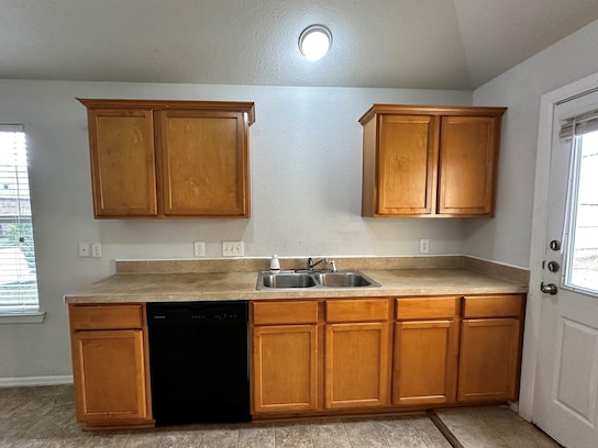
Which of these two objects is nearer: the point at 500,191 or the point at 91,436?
the point at 91,436

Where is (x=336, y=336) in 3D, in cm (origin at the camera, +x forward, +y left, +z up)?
(191, -25, -74)

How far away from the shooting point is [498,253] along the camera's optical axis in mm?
2289

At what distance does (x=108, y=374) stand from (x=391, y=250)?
2.28 metres

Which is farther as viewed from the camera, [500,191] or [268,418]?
[500,191]

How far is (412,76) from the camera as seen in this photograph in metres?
2.40

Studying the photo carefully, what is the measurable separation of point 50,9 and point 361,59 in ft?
6.53

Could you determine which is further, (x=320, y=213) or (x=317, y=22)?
(x=320, y=213)

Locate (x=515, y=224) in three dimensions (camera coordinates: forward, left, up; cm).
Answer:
(215, -153, -1)

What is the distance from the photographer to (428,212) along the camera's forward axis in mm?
2280

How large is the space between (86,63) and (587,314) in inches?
140

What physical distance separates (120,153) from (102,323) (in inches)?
44.9

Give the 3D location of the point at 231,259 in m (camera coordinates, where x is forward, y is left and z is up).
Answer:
(2.42, 0.57, -0.30)

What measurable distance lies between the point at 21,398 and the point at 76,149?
196 centimetres

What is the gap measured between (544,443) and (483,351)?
56cm

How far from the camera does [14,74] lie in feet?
7.03

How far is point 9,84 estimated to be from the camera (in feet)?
7.21

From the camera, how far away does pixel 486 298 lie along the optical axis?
2.02 meters

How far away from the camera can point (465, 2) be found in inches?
71.3

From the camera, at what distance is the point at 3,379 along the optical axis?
7.37ft

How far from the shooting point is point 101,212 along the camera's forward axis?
2.03 m
